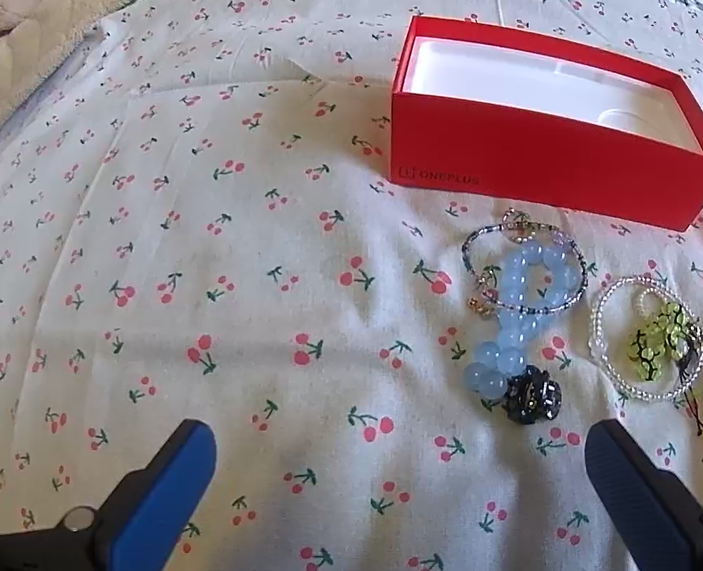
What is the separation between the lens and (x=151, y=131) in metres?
0.27

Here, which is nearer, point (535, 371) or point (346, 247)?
point (535, 371)

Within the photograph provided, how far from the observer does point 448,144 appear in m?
0.20

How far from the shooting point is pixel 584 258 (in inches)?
7.58

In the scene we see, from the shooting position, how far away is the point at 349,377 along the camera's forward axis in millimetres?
170

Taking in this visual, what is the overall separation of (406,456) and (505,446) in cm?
3.9

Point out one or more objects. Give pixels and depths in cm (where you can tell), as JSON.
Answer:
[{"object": "clear bead bracelet", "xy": [604, 343]}, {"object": "blue bead bracelet", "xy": [504, 343]}, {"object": "thin dark bead bracelet", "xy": [562, 300]}, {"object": "open red box", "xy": [548, 177], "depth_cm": 19.6}]

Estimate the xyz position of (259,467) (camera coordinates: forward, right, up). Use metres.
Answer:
(0.154, -0.036, -0.068)

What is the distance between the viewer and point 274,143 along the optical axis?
0.777ft

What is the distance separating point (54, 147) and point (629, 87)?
42.4cm

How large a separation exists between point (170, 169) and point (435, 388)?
0.646ft

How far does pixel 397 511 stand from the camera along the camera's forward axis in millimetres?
142

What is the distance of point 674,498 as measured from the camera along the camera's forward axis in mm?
60

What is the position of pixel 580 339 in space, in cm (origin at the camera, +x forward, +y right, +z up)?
(17.4, 10.0, -2.4)

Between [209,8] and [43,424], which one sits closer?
[43,424]

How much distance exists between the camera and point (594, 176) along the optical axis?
18.7cm

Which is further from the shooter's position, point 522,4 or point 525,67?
point 522,4

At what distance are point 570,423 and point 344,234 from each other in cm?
12.9
